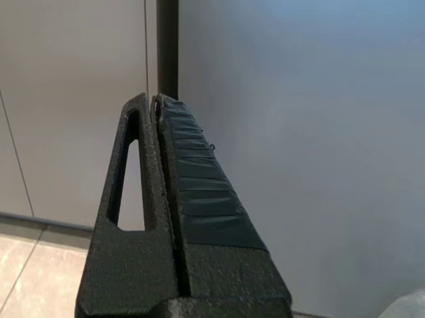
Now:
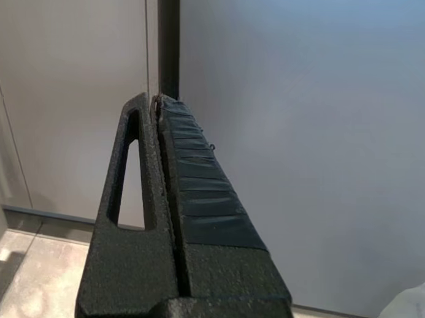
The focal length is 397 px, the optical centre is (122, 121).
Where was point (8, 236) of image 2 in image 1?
[9, 243]
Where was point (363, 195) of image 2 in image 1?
[358, 205]
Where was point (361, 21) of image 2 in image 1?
[354, 40]
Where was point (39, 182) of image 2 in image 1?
[40, 191]
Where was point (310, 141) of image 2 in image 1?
[305, 154]
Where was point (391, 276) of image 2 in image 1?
[386, 284]
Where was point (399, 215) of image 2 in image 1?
[393, 225]
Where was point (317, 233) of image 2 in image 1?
[313, 242]
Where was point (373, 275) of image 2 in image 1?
[368, 283]
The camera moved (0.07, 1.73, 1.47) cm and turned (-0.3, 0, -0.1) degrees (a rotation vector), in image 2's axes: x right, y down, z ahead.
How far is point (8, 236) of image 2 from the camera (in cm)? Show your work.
Match in image 1: (9, 243)
Lens distortion: small
Without the rotation = (9, 243) rotated by (0.3, 0, 0.1) degrees = (9, 241)
Shift in y = 241 − 236 = 5 px, too small to triangulate
Estimated depth ≈ 103.7 cm
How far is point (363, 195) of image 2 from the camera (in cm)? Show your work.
Match in image 1: (358, 205)
Lens distortion: too large to triangulate
Estimated depth ≈ 61.2 cm
